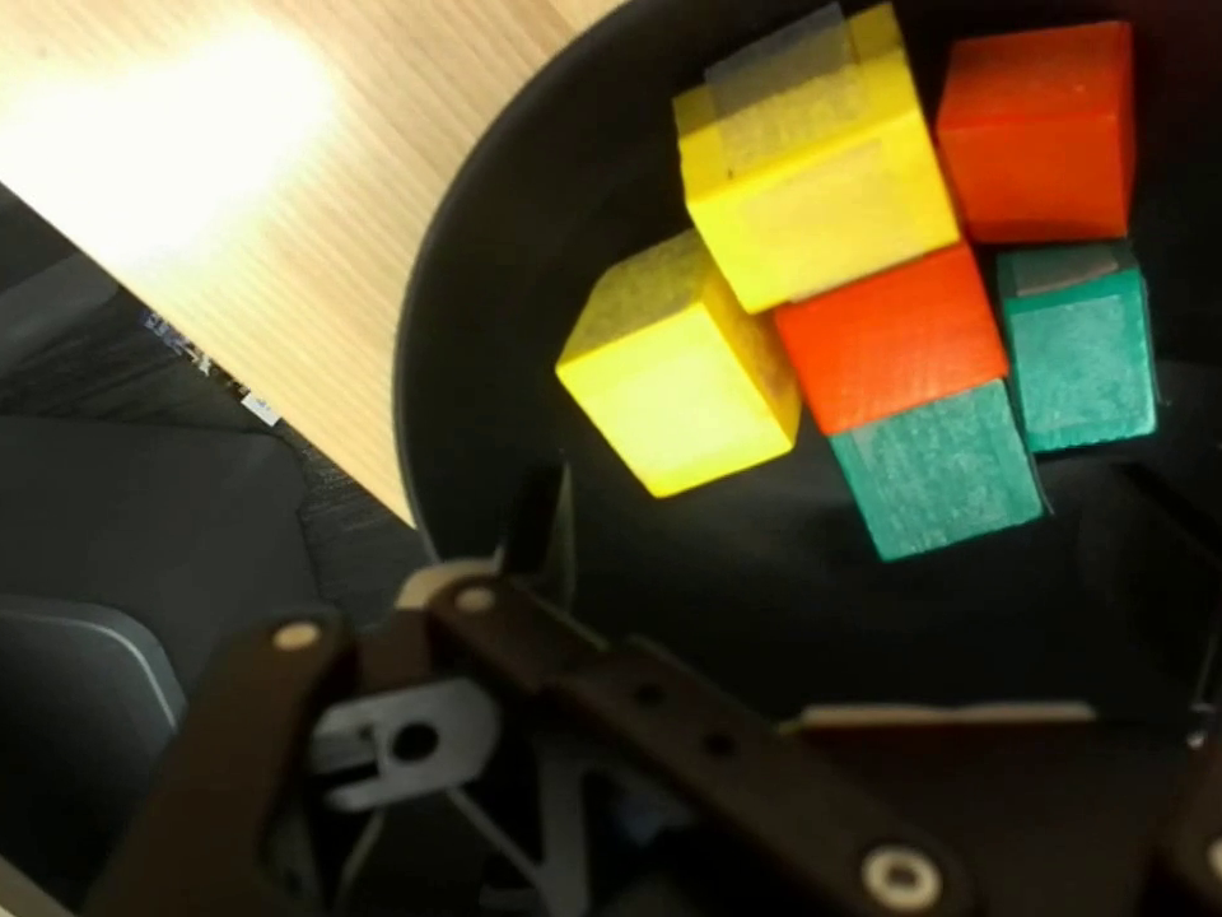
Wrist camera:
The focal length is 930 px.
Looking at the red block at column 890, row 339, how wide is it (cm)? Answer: 3
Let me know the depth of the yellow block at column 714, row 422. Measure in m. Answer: 0.17
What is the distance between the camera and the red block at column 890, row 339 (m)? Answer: 0.16
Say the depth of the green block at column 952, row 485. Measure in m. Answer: 0.18
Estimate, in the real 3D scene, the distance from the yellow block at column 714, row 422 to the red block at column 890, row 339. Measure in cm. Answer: 3
